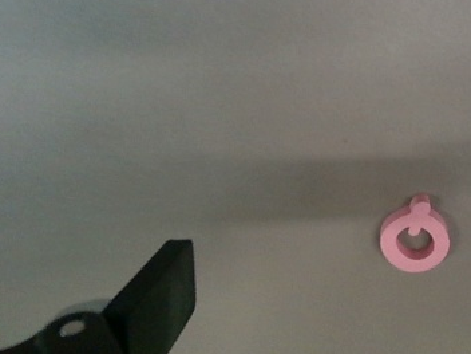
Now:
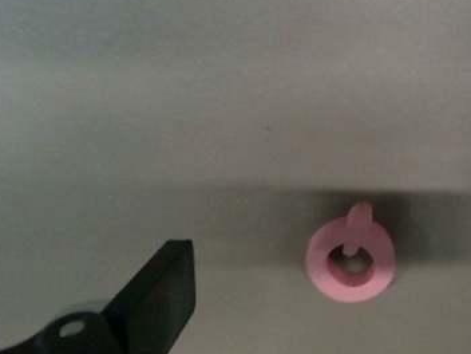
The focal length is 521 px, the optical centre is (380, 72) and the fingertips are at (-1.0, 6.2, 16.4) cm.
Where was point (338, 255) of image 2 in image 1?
[404, 235]
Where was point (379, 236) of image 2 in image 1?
[436, 220]
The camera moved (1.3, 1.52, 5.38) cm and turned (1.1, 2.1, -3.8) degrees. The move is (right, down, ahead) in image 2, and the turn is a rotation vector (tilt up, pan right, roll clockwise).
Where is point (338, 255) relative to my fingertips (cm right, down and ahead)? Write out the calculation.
Match in image 1: (404, 235)
Lens distortion: small
Corrected for the turn = (404, 235) rotated by (-1.1, -2.1, 3.8) degrees = (374, 247)
Disparity in x = 374 - 338 = 36 px
Pixels from centre = 374 - 380 = -6 px
Depth = (focal length × move right - pixels from centre × move ahead) / disparity = (521 × 1.3 - (-6) × 5.38) / 36 = (677.3 - (-32.28)) / 36 = 709.58 / 36 = 19.7 cm
Right of the camera = (x - centre x) × depth / focal length = (338 - 380) × 19.7 / 521 = -1.6 cm
Down from the camera = (y - centre y) × depth / focal length = (255 - 72) × 19.7 / 521 = 6.9 cm
From the fingertips = (right, down, depth) - fingertips = (-1.6, 6.9, 19.7) - (-1.0, 6.2, 16.4) = (-0.6, 0.7, 3.3) cm
Between the fingers? no
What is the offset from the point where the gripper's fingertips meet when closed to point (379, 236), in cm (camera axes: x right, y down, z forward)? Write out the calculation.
Match in image 1: (436, 220)
Lens distortion: small
Corrected for the turn = (436, 220) rotated by (-1.1, -2.1, 3.8) degrees = (407, 233)
Disparity in x = 407 - 379 = 28 px
Pixels from centre = 407 - 380 = 27 px
Depth = (focal length × move right - pixels from centre × move ahead) / disparity = (521 × 1.3 - 27 × 5.38) / 28 = (677.3 - 145.26) / 28 = 532.04 / 28 = 19.0 cm
Right of the camera = (x - centre x) × depth / focal length = (379 - 380) × 19.0 / 521 = 0.0 cm
Down from the camera = (y - centre y) × depth / focal length = (236 - 72) × 19.0 / 521 = 6.0 cm
From the fingertips = (right, down, depth) - fingertips = (0.0, 6.0, 19.0) - (-1.0, 6.2, 16.4) = (1.0, -0.2, 2.6) cm
Between the fingers? no
